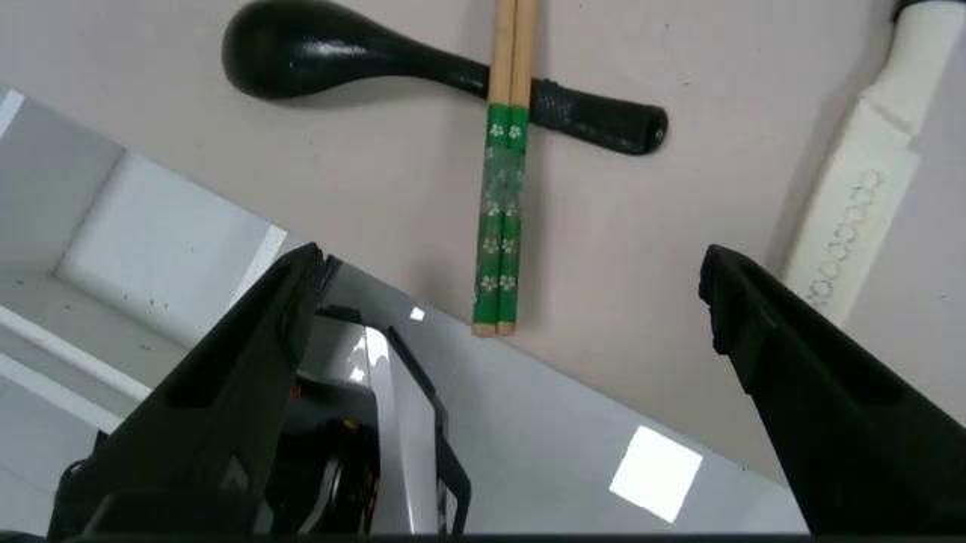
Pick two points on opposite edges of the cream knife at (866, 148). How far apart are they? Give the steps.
Physical size ~ 3.0 cm
Edges: (840, 136), (913, 170)
Size in pixels = sqrt((913 - 840)**2 + (170 - 136)**2) = 81 px
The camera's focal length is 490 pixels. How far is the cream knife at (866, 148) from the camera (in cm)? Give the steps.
Distance = focal length * physical size / size in pixels = 490 * 3.0 / 81 = 18.1 cm
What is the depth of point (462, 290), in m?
0.188
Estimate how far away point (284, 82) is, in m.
0.179
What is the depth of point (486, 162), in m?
0.163
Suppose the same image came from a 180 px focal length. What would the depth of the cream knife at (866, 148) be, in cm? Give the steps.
Distance = focal length * physical size / size in pixels = 180 * 3.0 / 81 = 6.7 cm
